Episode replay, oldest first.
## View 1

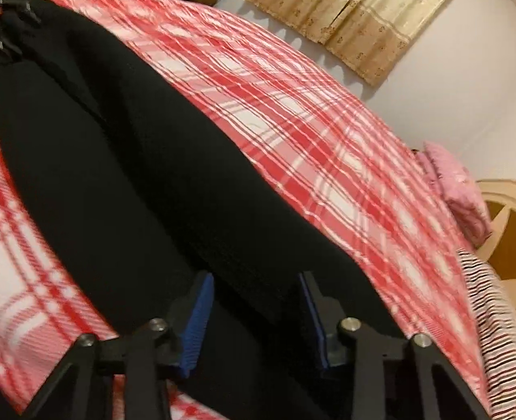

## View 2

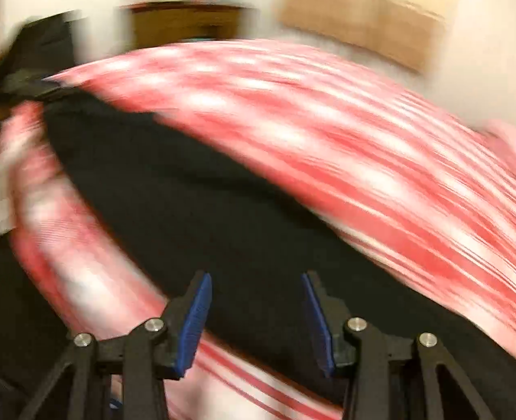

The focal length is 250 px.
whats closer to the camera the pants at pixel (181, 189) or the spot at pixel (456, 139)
the pants at pixel (181, 189)
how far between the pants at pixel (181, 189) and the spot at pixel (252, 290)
118 mm
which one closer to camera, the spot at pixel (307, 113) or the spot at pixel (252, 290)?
the spot at pixel (252, 290)
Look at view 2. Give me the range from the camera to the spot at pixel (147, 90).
402 mm
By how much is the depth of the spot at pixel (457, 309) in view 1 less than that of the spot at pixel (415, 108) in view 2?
365 mm
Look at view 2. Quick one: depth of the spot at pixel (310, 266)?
190 mm
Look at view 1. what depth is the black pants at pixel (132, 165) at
164 mm
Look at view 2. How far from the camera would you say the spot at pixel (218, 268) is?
177 mm
